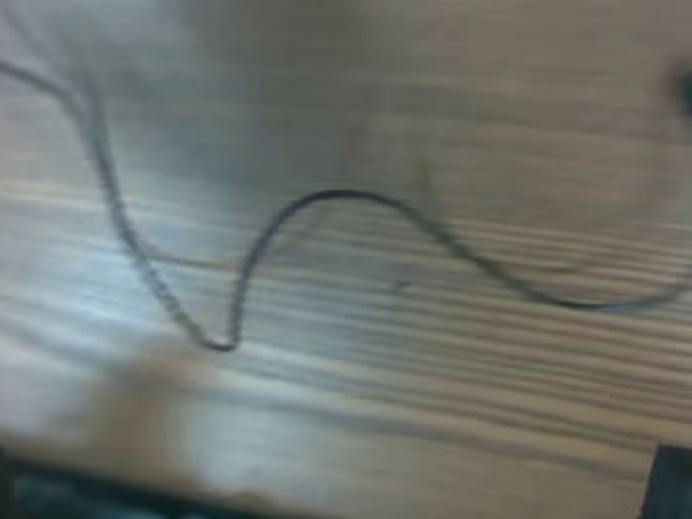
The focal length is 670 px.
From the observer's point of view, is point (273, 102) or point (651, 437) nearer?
point (273, 102)

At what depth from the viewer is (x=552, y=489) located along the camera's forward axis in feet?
1.238

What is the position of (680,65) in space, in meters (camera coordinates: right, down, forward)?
(0.137, -0.080, 0.272)

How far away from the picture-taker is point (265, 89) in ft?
1.056

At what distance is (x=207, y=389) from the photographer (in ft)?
1.355

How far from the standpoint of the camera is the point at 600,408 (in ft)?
1.142

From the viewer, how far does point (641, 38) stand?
27.1 centimetres

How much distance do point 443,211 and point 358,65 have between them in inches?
3.17

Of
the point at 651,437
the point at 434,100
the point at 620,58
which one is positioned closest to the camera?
the point at 620,58

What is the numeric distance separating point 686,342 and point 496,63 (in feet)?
0.528

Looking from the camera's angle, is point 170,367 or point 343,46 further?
point 170,367

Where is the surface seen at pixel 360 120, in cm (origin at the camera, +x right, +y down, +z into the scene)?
(0.7, -6.6, 31.6)

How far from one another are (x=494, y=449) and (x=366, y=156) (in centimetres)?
17.9

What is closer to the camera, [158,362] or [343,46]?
[343,46]

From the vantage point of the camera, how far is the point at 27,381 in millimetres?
453

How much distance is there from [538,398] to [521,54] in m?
0.177

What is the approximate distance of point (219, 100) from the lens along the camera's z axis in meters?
0.331

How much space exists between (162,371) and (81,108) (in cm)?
16.5

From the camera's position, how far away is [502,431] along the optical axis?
370 mm

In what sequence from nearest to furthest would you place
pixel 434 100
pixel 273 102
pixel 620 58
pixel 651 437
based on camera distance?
pixel 620 58 < pixel 434 100 < pixel 273 102 < pixel 651 437

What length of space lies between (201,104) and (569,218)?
0.187 m

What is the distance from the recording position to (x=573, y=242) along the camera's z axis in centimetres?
31.5

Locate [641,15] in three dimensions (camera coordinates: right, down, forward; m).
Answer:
(0.120, -0.099, 0.267)
